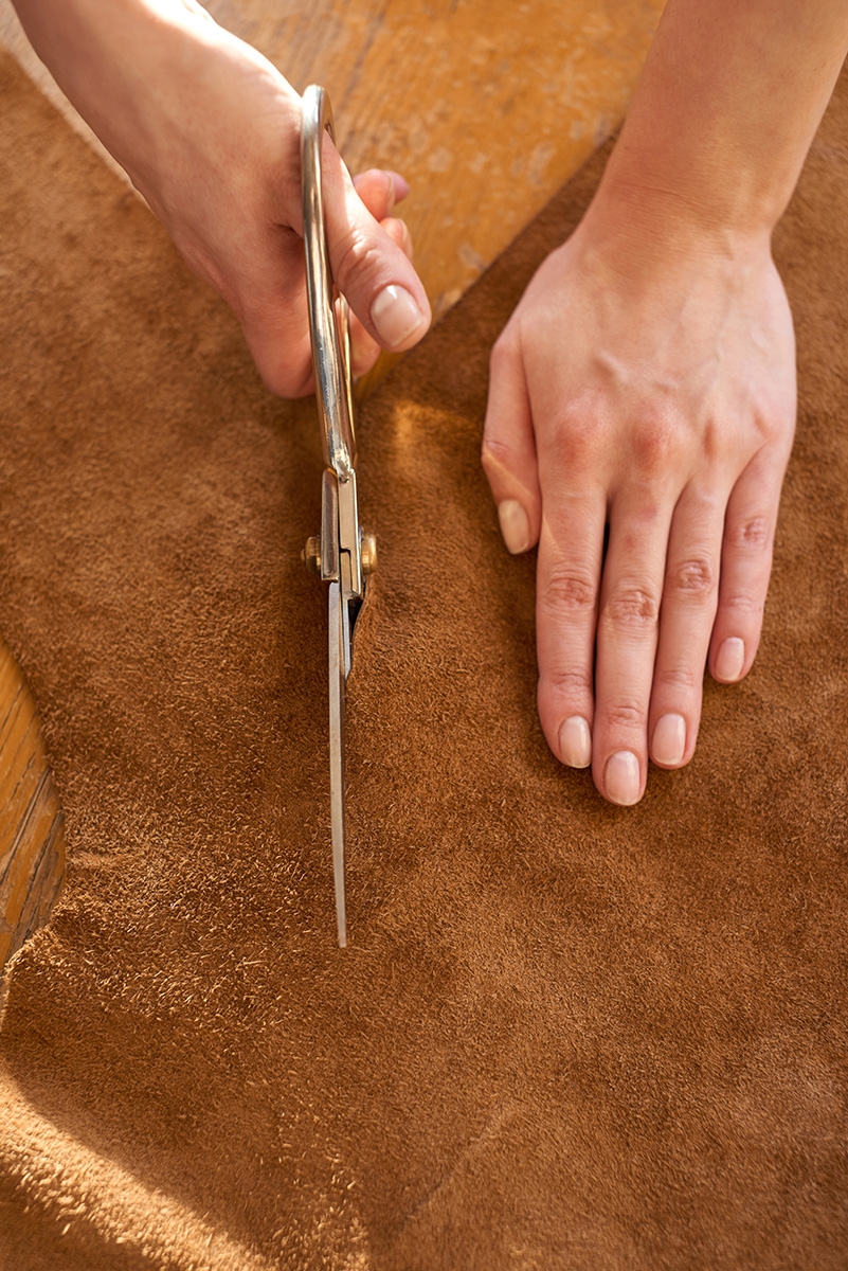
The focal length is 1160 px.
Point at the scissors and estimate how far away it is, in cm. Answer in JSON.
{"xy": [339, 459], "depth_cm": 33.9}
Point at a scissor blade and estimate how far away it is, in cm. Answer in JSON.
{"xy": [337, 748], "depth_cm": 33.9}
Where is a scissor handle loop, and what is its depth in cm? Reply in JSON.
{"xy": [320, 293], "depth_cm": 32.5}
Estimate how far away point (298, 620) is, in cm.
38.4
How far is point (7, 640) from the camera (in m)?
0.390
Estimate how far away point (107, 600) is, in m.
0.393
